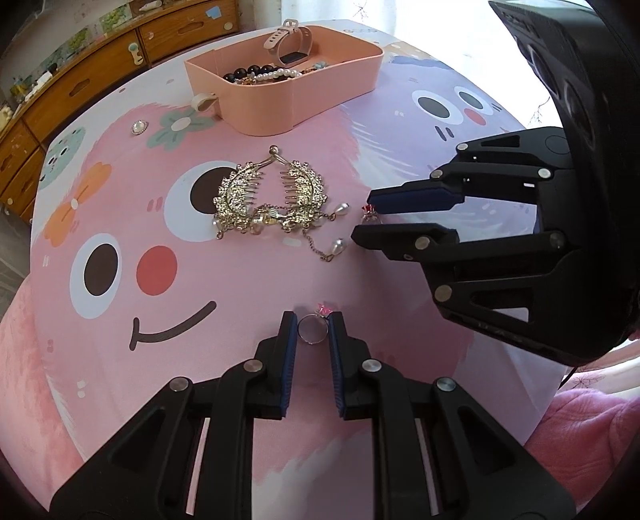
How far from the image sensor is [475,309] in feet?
0.24

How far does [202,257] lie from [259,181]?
66mm

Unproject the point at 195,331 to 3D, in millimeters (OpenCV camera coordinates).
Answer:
(-68, 46, 125)

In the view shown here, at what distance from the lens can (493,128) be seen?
22.5cm

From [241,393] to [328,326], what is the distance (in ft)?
0.21

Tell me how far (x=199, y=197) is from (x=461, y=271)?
16.5 centimetres

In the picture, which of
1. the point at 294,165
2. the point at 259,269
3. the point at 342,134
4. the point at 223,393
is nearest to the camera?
the point at 223,393

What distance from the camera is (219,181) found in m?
0.17

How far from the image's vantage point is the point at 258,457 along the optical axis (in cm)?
9.9

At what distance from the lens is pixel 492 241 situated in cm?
7.8

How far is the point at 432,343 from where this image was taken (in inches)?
5.05

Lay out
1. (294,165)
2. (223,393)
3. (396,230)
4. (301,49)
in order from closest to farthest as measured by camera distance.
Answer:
(223,393) < (396,230) < (294,165) < (301,49)

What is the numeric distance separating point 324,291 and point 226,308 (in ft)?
0.19

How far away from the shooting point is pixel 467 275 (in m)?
0.09

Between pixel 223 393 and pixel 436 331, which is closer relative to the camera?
pixel 223 393

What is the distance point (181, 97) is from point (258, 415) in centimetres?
30.5

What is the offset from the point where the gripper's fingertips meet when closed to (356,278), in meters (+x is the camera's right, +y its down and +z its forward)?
(0.025, -0.019, 0.011)

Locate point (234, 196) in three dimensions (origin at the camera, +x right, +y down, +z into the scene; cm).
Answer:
(-5.3, -3.7, 15.5)

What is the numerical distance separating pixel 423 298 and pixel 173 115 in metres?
0.28

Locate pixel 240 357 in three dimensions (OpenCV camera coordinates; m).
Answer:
(-0.040, 0.058, 0.121)

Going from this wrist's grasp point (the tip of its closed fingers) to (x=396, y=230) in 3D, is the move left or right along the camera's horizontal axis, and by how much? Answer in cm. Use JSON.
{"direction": "right", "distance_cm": 4.2}

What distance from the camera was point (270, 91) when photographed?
0.473 feet

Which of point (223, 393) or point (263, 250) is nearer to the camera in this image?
point (223, 393)

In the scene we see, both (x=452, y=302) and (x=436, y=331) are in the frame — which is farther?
(x=436, y=331)

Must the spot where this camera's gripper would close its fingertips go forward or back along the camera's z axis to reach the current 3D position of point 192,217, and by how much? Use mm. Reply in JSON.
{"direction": "forward", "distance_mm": 22}

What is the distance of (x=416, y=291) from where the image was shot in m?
0.14

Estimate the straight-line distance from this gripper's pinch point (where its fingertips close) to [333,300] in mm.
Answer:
15
